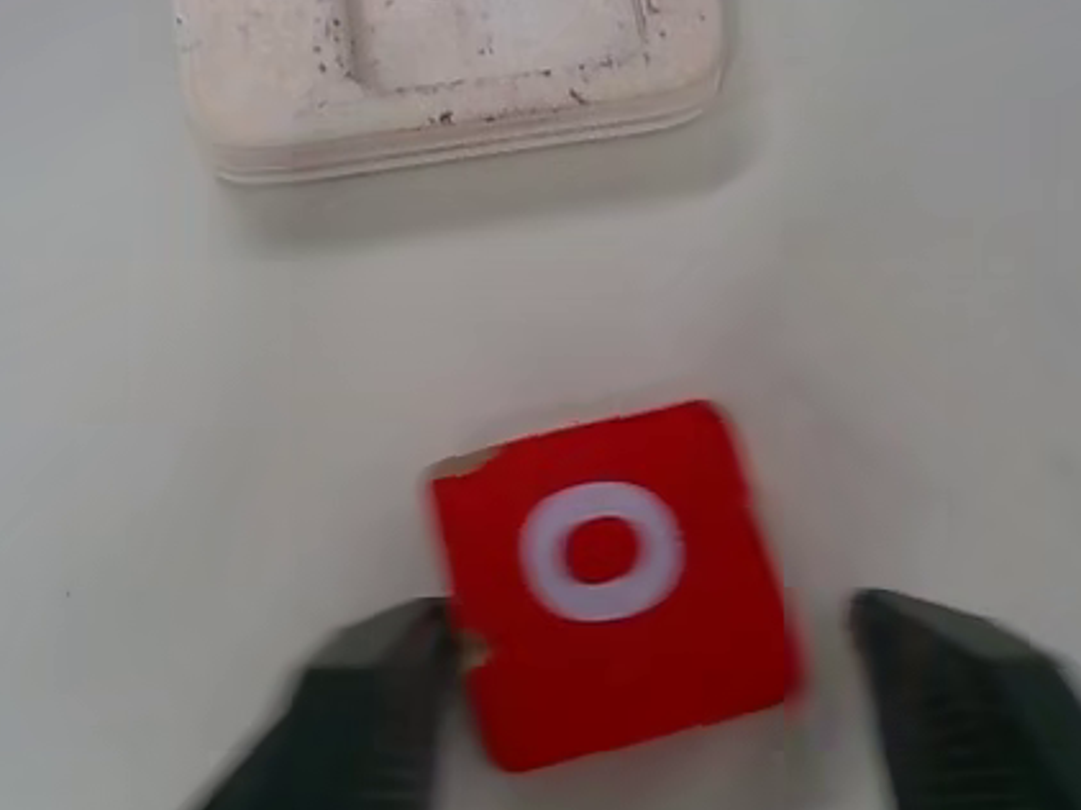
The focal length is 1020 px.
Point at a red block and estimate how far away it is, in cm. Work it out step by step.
Location: (610, 572)
Edge pixels: (570, 429), (650, 737)
Span in the image = √((650 − 570)² + (737 − 429)²) = 318 px
Physical span ≈ 3.1 cm
Distance from the camera = focal length × physical span / span in the image = 1020 × 3.1 / 318 = 9.9 cm
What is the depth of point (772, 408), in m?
0.112
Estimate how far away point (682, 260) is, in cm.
11.4
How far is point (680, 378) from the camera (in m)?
0.112
